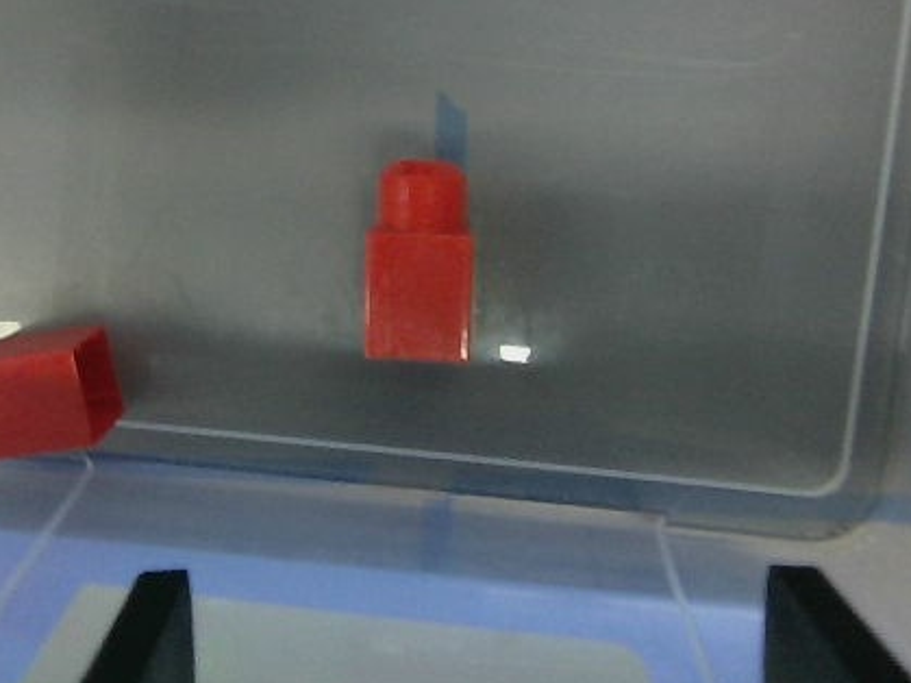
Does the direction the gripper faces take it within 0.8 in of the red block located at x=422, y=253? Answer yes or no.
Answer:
No.
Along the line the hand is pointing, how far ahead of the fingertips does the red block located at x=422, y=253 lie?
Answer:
About 13.4 cm, forward only.
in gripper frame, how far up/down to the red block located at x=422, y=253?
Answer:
It's 3.6 cm up in the gripper's frame.
